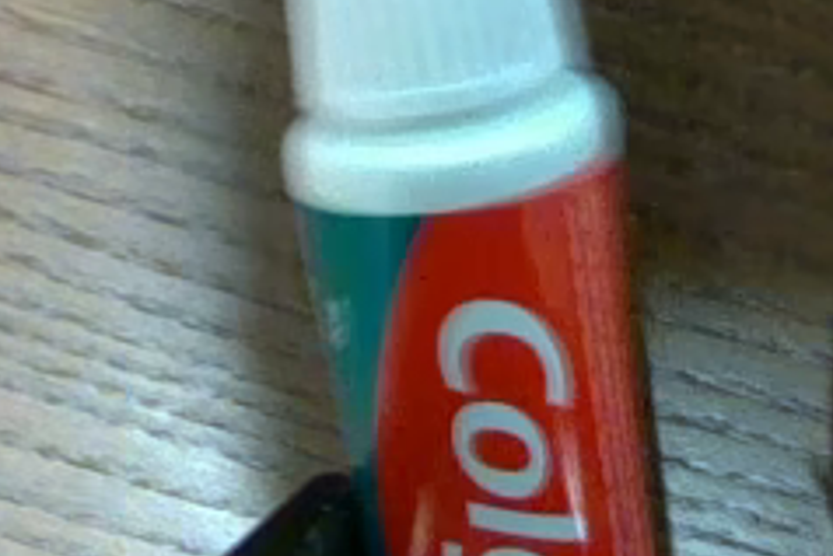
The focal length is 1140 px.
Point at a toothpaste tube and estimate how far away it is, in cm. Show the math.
Location: (453, 145)
Edge pixels: (325, 311), (624, 280)
Apparent size = √((624 − 325)² + (311 − 280)²) = 301 px
Actual size ≈ 2.1 cm
Depth = focal length × actual size ÷ apparent size = 1140 × 2.1 ÷ 301 = 8.0 cm
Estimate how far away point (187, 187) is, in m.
0.093
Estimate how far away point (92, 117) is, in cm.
9.1
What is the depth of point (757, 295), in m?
0.094
